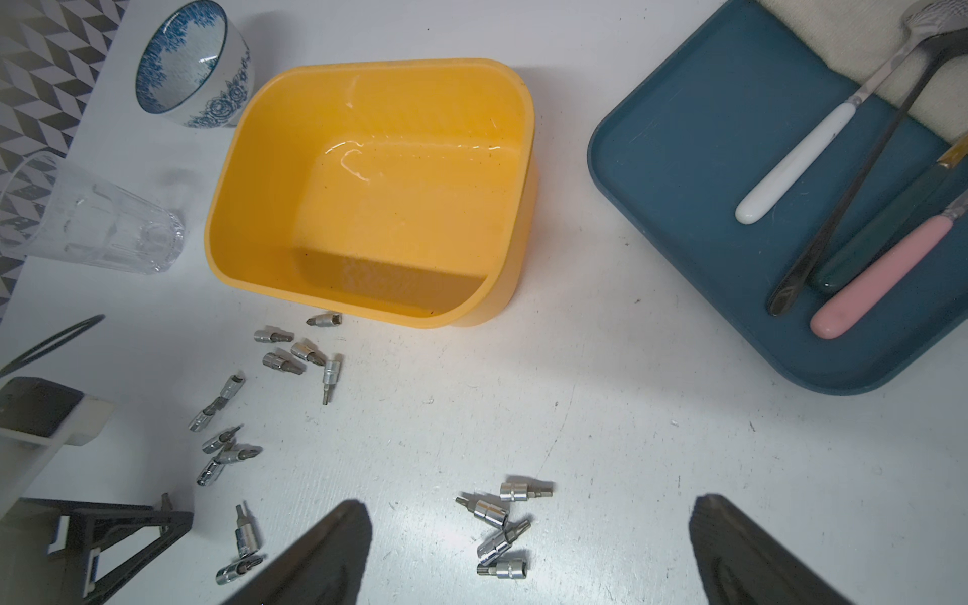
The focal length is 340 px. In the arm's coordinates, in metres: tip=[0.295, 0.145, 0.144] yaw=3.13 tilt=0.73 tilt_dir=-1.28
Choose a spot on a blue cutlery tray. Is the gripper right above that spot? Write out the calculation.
Blue cutlery tray: at (714, 118)
Spot straight below the gripper: (557, 443)
Error right in the picture ≈ 0.114 m
Error up in the picture ≈ 0.205 m
Picture right, in the arm's axes = (cos(yaw), sin(yaw)) = (cos(3.13), sin(3.13)) = (-1.000, 0.012)
Picture up, in the arm's axes = (-sin(yaw), cos(yaw)) = (-0.012, -1.000)
Move = error right × picture right + error up × picture up = 0.114 × (-1.000, 0.012) + 0.205 × (-0.012, -1.000) = (-0.116, -0.204) m
New position = tip + move = (0.295, 0.145) + (-0.116, -0.204) = (0.179, -0.059) m
Length of the move = √((-0.116)² + (-0.204)²) = 0.235 m
Lined up (within 0.02 m)? 0.235 ≥ 0.02, so no
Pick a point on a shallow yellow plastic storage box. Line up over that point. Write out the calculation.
Shallow yellow plastic storage box: at (371, 213)
Spot straight below the gripper: (557, 443)
Error right in the picture ≈ -0.153 m
Error up in the picture ≈ 0.170 m
Picture right, in the arm's axes = (cos(yaw), sin(yaw)) = (cos(3.13), sin(3.13)) = (-1.000, 0.012)
Picture up, in the arm's axes = (-sin(yaw), cos(yaw)) = (-0.012, -1.000)
Move = error right × picture right + error up × picture up = -0.153 × (-1.000, 0.012) + 0.170 × (-0.012, -1.000) = (0.151, -0.172) m
New position = tip + move = (0.295, 0.145) + (0.151, -0.172) = (0.446, -0.027) m
Length of the move = √(0.151² + (-0.172)²) = 0.229 m
Lined up before moving (within 0.02 m)? 0.229 ≥ 0.02, so no
